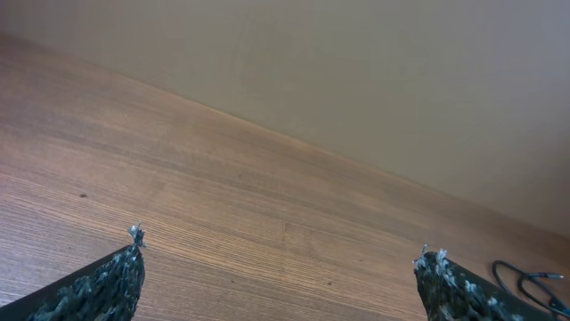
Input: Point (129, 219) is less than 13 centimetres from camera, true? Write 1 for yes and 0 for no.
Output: 0
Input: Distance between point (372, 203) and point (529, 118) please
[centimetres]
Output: Close to 41.7 centimetres.
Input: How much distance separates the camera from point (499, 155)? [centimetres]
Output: Depth: 66.2 centimetres.
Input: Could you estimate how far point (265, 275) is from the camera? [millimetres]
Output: Approximately 304 millimetres.
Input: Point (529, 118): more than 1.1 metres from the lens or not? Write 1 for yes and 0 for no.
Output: 0
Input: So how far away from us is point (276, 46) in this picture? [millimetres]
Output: Approximately 550 millimetres.
